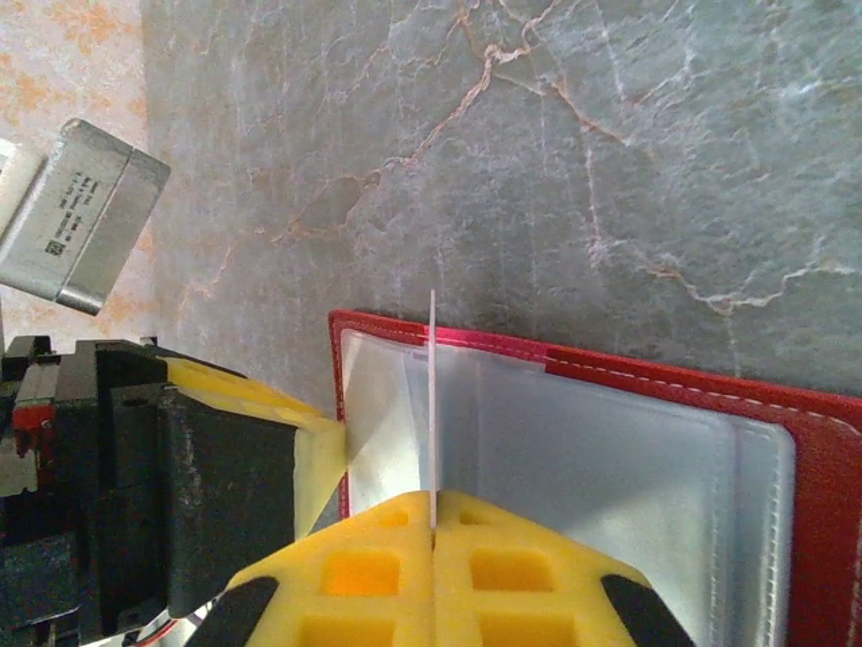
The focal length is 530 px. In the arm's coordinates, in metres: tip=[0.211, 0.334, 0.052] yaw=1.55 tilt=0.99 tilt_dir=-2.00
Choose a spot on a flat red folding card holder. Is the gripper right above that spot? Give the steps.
Flat red folding card holder: at (808, 445)
Spot straight below the gripper: (558, 475)
Offset right in the picture: about 0.045 m
Offset up in the picture: about 0.019 m
Picture right, in the arm's axes = (cos(yaw), sin(yaw)) = (cos(1.55), sin(1.55)) = (0.021, 1.000)
Picture up, in the arm's axes = (-sin(yaw), cos(yaw)) = (-1.000, 0.021)
Move = offset right * picture right + offset up * picture up = 0.045 * (0.021, 1.000) + 0.019 * (-1.000, 0.021) = (-0.018, 0.045) m
New position = tip + move = (0.211, 0.334) + (-0.018, 0.045) = (0.193, 0.379) m
Distance to move = sqrt((-0.018)^2 + 0.045^2) = 0.048 m
Lined up (within 0.02 m)? 0.048 >= 0.02, so no
